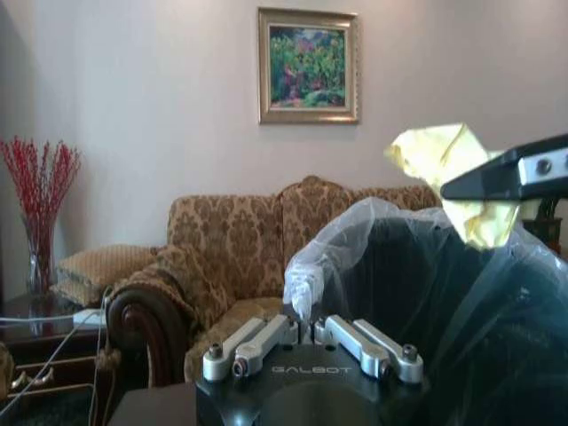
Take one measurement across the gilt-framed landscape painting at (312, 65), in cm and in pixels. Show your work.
Actual span ≈ 80.5 cm
Opposite edges: (258, 65), (358, 65)
Apparent span = 358 − 258 = 100 px
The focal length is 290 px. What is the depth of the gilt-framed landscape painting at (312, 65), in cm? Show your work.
Distance = focal length × actual span / apparent span = 290 × 80.5 / 100 = 233.4 cm
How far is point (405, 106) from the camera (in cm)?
243.0
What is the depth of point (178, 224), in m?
1.84
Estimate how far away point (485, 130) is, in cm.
253.5
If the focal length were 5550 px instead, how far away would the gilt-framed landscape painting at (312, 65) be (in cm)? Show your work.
Distance = focal length × actual span / apparent span = 5550 × 80.5 / 100 = 4467.8 cm
